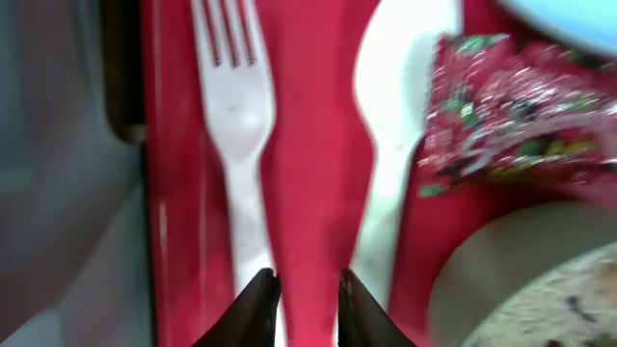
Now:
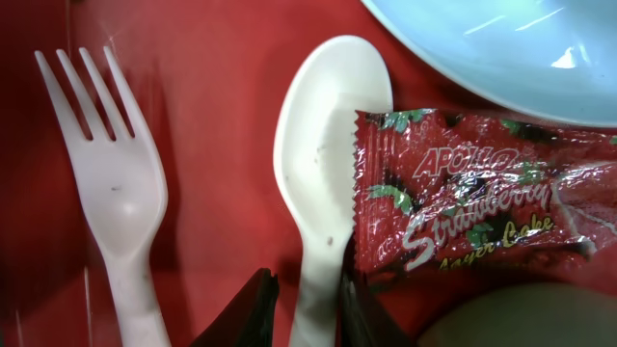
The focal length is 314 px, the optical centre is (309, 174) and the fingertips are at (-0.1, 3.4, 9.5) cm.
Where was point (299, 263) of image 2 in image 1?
[371, 165]
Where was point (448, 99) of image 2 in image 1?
[515, 31]
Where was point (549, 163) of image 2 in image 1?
[600, 93]
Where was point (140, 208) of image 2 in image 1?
[252, 125]
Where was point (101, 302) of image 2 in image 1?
[216, 200]
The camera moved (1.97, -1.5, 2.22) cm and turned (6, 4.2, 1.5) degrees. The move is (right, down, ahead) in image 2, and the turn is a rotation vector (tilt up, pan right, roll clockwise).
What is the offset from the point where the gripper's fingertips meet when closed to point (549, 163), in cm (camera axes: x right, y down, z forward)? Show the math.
Same point in image 1: (600, 93)
Lens distortion: small
Without the rotation = (600, 93) rotated by (-6, -4.2, -1.5) degrees = (553, 124)
Disparity in y = 124 − 163 = -39 px
Pixels from centre = 124 − 174 = -50 px
Depth = (focal length × move down − pixels from centre × move ahead) ÷ disparity = (314 × (-1.5) − (-50) × 2.22) ÷ (-39) = (-471 − (-111)) ÷ (-39) = -360 ÷ (-39) = 9.2 cm
Right of the camera = (x − centre x) × depth ÷ focal length = (549 − 309) × 9.2 ÷ 314 = 7.0 cm
Down from the camera = (y − centre y) × depth ÷ focal length = (163 − 174) × 9.2 ÷ 314 = -0.3 cm
From the fingertips = (right, down, depth) − fingertips = (7.0, -0.3, 9.2) − (-0.1, 3.4, 9.5) = (7.1, -3.7, -0.3) cm
Would closing now pinch that exact spot? no
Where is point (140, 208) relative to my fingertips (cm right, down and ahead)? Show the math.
Same point in image 1: (252, 125)
Lens distortion: small
Without the rotation = (252, 125) rotated by (-6, -4.2, -1.5) degrees = (228, 160)
Disparity in x = 228 − 140 = 88 px
Pixels from centre = 228 − 309 = -81 px
Depth = (focal length × move right − pixels from centre × move ahead) ÷ disparity = (314 × 1.97 − (-81) × 2.22) ÷ 88 = (618.58 − (-179.82)) ÷ 88 = 798.4 ÷ 88 = 9.1 cm
Right of the camera = (x − centre x) × depth ÷ focal length = (140 − 309) × 9.1 ÷ 314 = -4.9 cm
Down from the camera = (y − centre y) × depth ÷ focal length = (208 − 174) × 9.1 ÷ 314 = 1.0 cm
From the fingertips = (right, down, depth) − fingertips = (-4.9, 1.0, 9.1) − (-0.1, 3.4, 9.5) = (-4.8, -2.4, -0.4) cm
Would closing now pinch that exact spot? no
